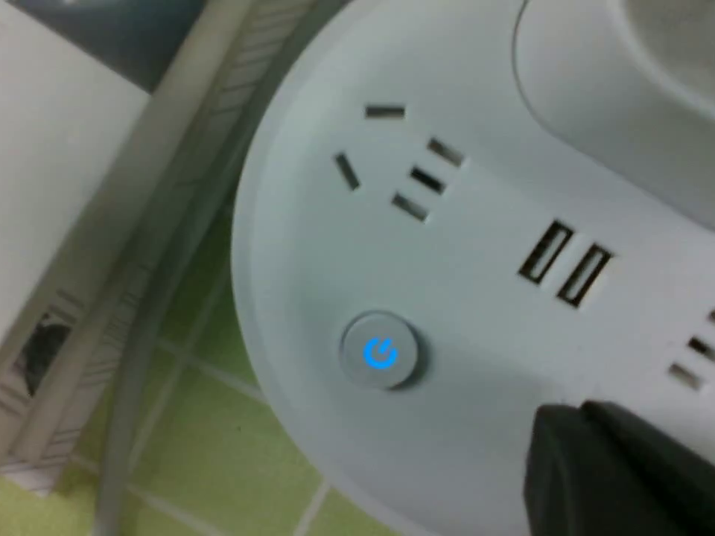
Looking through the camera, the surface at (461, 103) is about 5.5 inches away.
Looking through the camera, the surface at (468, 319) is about 5.8 inches away.
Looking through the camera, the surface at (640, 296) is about 5.7 inches away.
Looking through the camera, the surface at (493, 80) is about 5.5 inches away.
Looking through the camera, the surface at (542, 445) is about 4.5 inches away.
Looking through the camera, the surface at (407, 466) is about 6.1 inches away.
